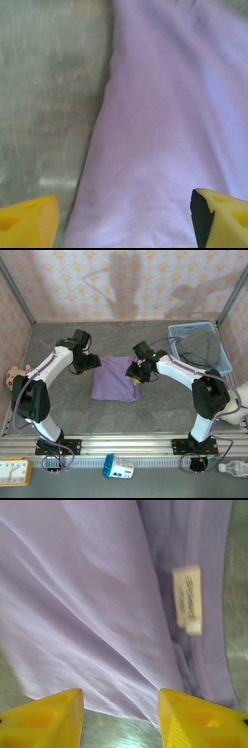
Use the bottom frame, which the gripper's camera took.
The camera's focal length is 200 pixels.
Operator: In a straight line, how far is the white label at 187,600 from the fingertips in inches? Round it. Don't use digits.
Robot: three inches
